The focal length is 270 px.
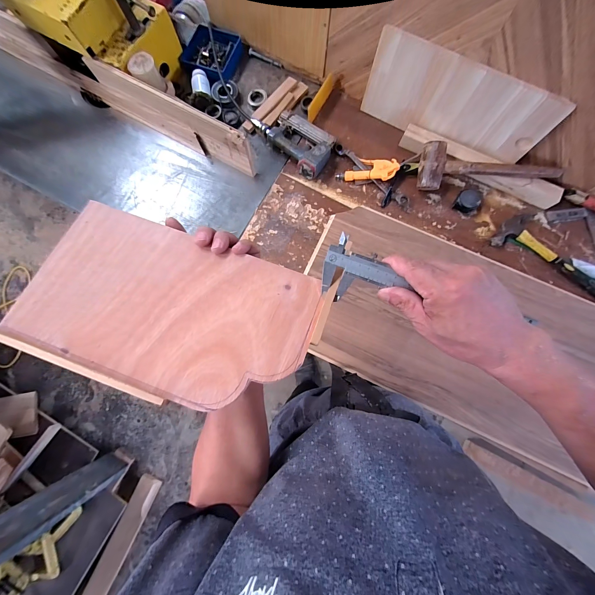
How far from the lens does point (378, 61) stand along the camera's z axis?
63.2 cm

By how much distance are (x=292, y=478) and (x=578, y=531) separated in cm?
176.3

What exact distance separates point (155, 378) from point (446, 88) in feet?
2.650

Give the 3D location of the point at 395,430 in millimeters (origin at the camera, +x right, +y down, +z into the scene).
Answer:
(121, 165, 334)

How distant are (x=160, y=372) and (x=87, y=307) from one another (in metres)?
0.115

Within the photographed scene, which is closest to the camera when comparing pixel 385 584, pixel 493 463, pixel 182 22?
pixel 385 584

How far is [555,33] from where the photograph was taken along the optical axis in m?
0.467

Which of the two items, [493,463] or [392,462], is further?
[493,463]

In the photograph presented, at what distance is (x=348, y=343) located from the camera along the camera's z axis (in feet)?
2.158

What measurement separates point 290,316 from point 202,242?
0.443 feet

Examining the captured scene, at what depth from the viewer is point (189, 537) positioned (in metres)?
0.262

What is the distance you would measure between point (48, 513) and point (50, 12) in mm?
1384

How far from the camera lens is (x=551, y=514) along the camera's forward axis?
4.082 feet

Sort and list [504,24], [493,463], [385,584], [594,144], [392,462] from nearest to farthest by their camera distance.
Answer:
1. [385,584]
2. [392,462]
3. [504,24]
4. [594,144]
5. [493,463]

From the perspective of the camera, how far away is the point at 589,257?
67.6 centimetres

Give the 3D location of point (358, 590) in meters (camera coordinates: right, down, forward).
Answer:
(0.039, 0.188, 0.173)

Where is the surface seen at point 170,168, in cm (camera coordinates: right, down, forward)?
(-35.2, -35.7, 74.9)

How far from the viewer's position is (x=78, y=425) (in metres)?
1.316

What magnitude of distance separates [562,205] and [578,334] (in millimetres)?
323

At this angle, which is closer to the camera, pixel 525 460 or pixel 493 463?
pixel 525 460

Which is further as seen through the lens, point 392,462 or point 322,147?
point 322,147

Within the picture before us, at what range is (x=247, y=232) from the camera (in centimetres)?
71.7

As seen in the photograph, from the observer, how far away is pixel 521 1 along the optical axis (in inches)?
17.88
